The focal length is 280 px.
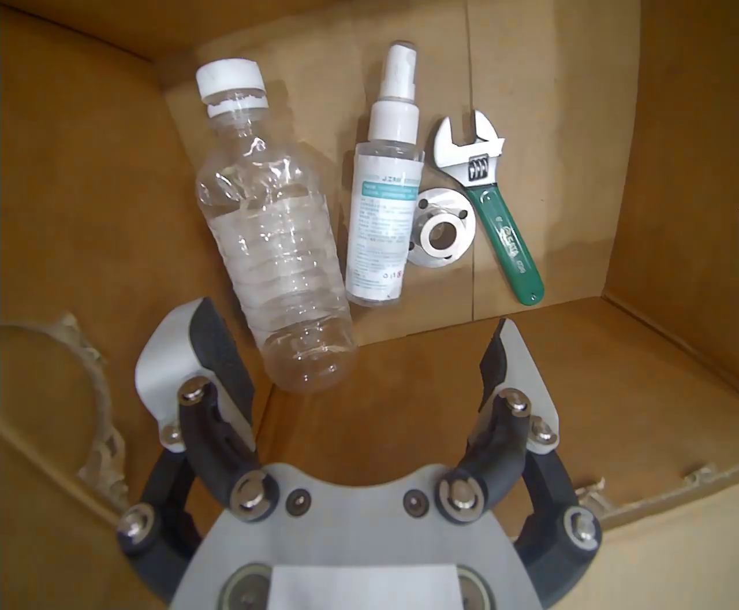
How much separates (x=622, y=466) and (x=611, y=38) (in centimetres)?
24.2

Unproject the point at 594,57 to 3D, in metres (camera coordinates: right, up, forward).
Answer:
(0.145, 0.154, 0.150)

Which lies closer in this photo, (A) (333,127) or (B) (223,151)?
(B) (223,151)

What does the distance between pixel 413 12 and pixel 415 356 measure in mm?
217

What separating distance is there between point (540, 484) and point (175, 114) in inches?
9.78

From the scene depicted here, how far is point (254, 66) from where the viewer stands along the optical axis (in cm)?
13.2

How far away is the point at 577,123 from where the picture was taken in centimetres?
16.8

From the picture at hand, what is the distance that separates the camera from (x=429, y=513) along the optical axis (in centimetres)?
5.4

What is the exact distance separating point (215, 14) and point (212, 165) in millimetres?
73

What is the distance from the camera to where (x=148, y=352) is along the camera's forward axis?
0.272 feet

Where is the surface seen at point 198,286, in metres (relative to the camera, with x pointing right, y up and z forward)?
(-0.098, 0.013, 0.165)

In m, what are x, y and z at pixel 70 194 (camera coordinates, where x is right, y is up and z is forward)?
(-0.110, 0.043, 0.097)

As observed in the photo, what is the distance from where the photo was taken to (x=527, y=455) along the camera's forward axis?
0.252ft

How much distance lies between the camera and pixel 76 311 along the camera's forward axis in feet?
0.309

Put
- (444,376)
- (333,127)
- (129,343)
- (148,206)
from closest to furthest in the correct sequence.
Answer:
(129,343), (148,206), (333,127), (444,376)

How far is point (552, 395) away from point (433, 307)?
104mm

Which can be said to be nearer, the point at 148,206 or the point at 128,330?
the point at 128,330

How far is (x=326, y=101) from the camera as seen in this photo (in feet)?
0.531

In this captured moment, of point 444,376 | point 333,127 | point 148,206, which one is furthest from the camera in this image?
point 444,376

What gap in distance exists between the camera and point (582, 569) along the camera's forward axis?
2.06 inches

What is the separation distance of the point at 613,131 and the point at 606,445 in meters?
0.197

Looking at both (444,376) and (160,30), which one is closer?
(160,30)

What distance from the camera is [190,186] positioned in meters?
0.171
